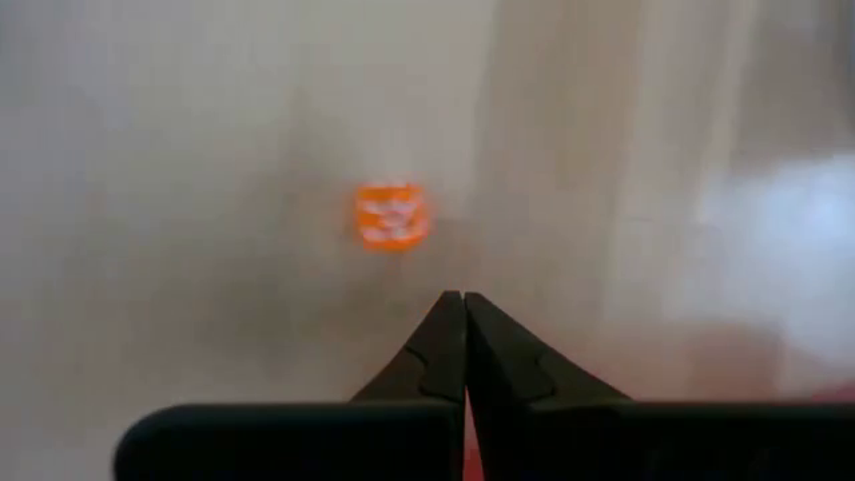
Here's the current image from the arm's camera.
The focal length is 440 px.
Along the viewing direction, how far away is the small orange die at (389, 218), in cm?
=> 10.9 cm.
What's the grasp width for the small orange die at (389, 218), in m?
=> 0.019 m.
